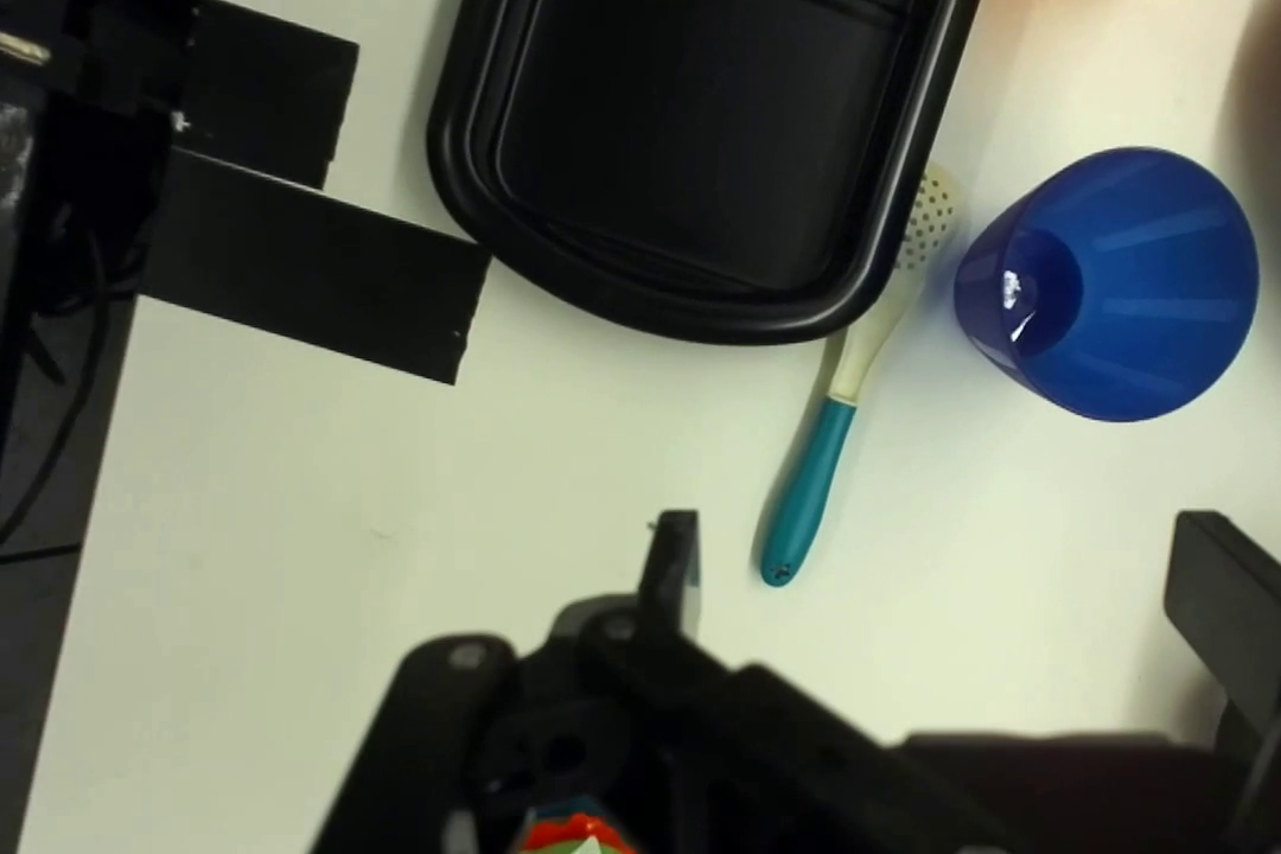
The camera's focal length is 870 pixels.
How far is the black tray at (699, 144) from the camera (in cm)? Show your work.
Actual size ≈ 15.7 cm
Edge pixels: (432, 172), (923, 172)
Apparent size = 923 − 432 = 491 px
Depth = focal length × actual size ÷ apparent size = 870 × 15.7 ÷ 491 = 27.8 cm
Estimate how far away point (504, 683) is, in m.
0.105
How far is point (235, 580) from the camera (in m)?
0.311
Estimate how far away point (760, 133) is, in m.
0.309
